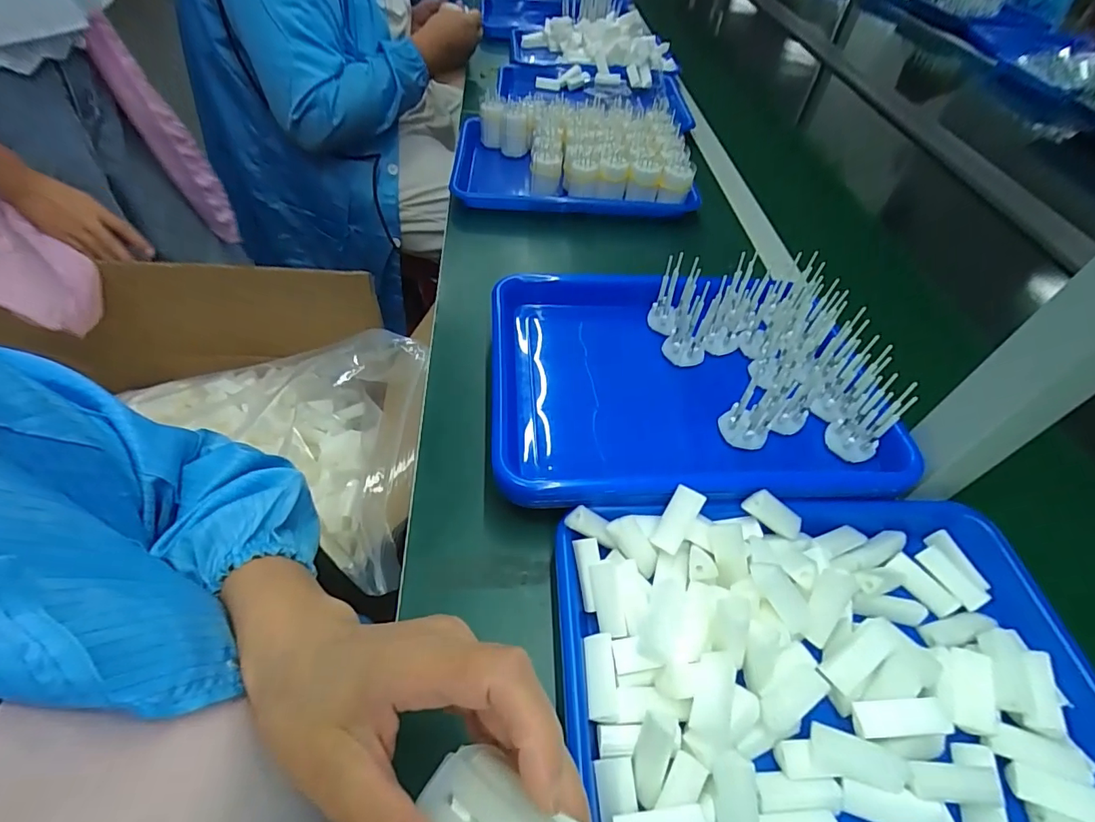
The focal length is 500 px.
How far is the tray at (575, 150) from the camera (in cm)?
71.6
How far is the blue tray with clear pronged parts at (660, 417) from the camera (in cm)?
42.9
